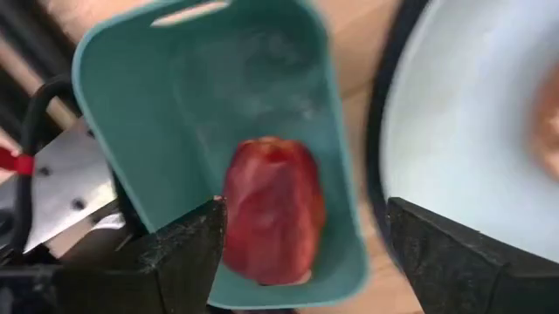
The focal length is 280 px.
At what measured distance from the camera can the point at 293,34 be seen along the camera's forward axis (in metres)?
0.15

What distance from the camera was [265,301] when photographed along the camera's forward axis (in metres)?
0.17

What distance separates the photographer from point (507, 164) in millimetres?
169

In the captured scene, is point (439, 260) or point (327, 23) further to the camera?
point (327, 23)

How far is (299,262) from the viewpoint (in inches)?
6.24

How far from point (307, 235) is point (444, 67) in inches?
4.59

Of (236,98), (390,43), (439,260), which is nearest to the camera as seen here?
(439,260)

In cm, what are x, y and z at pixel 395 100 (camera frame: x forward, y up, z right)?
(16.1, 3.4, 6.5)

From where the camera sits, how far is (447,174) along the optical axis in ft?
0.58

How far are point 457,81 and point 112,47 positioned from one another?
0.17 meters

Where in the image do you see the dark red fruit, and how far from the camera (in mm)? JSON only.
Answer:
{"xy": [272, 209], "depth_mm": 152}

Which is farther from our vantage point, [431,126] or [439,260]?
[431,126]

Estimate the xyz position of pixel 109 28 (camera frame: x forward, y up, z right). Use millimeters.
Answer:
(112, 53, -69)

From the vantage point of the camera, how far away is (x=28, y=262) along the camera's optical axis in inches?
4.53

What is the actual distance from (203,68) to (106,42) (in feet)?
0.18

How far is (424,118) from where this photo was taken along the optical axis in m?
0.16

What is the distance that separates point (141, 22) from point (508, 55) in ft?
0.58

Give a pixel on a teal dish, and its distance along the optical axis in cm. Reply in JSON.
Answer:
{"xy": [175, 105], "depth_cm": 17.2}

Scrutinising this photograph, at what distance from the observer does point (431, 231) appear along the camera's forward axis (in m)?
0.08
